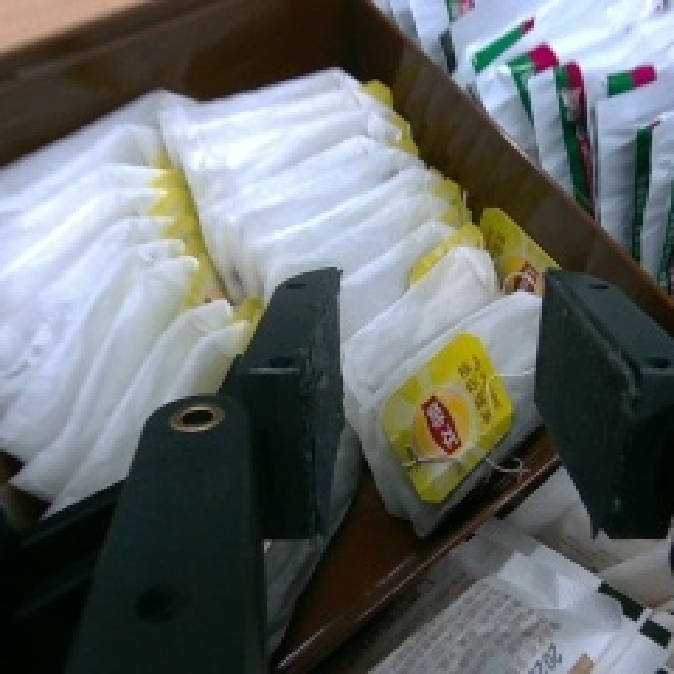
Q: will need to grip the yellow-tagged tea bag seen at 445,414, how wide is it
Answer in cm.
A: 2.8 centimeters
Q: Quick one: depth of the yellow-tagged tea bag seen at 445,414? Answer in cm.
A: 12.8 centimeters
